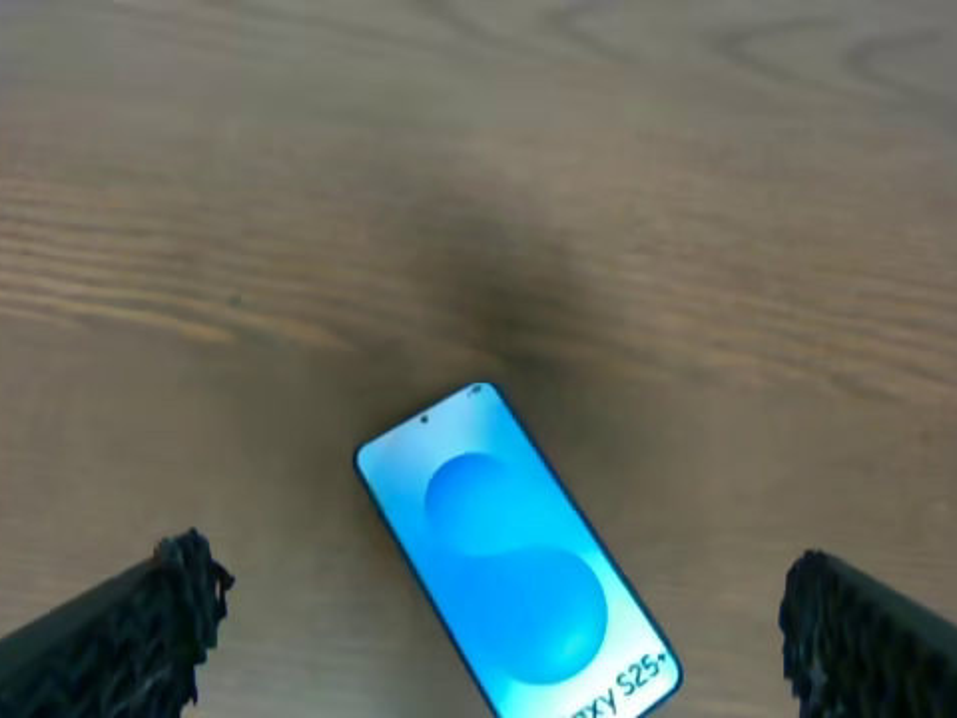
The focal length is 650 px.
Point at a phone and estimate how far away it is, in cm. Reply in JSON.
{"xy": [565, 649], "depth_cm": 26.2}
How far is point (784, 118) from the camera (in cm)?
40.6
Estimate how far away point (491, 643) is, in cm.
26.1
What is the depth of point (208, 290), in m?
0.322
